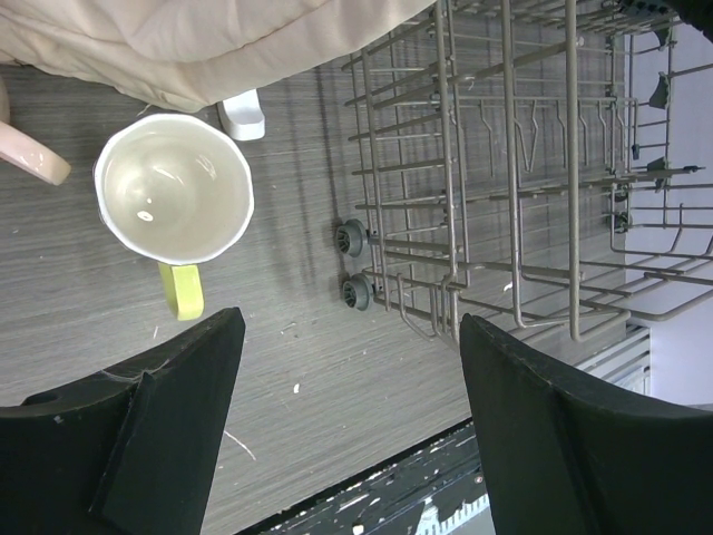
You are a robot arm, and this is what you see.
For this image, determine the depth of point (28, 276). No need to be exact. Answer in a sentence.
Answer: Point (28, 276) sits 12 inches from the camera.
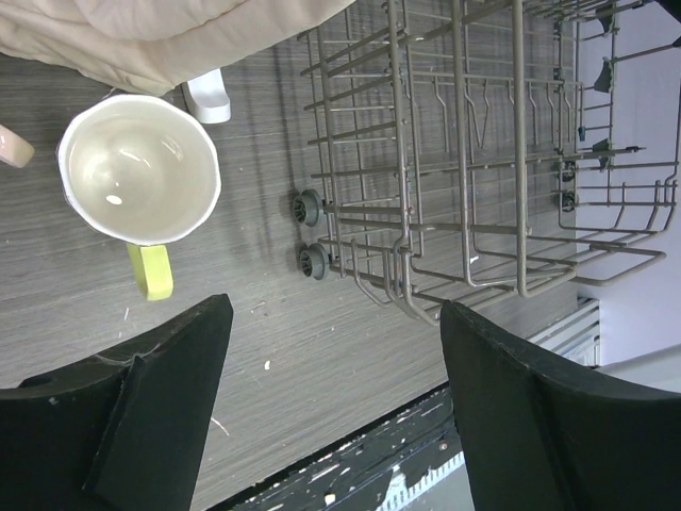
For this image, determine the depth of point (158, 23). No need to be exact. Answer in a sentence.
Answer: Point (158, 23) sits 7 inches from the camera.
